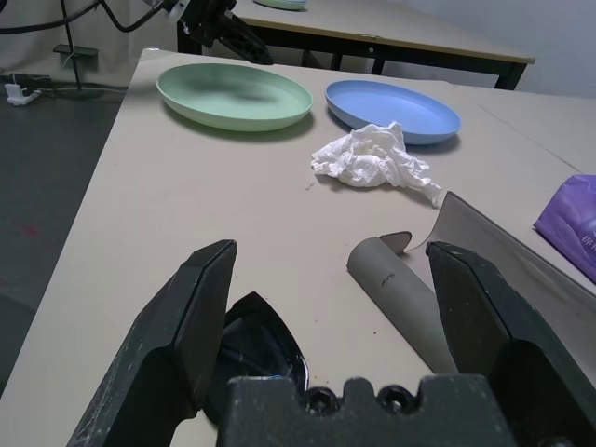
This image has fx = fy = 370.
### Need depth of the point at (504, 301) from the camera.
approximately 9 cm

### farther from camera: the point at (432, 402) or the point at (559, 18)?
the point at (559, 18)

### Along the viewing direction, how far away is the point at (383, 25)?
approximately 128 cm

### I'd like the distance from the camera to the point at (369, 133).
approximately 35 cm

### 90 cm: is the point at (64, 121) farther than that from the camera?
yes

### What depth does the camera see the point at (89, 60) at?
approximately 220 cm

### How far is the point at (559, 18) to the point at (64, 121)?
approximately 241 cm

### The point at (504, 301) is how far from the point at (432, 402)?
approximately 4 cm

